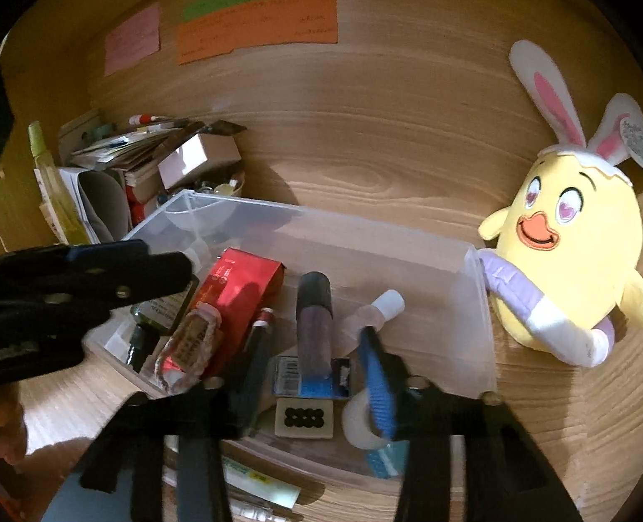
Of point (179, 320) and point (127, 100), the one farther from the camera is point (127, 100).
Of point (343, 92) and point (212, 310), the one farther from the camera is point (343, 92).
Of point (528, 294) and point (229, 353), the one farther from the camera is point (229, 353).
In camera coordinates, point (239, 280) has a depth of 0.20 meters.
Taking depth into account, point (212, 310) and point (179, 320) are 0.03 meters apart.
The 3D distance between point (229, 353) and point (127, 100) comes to 0.42 meters.
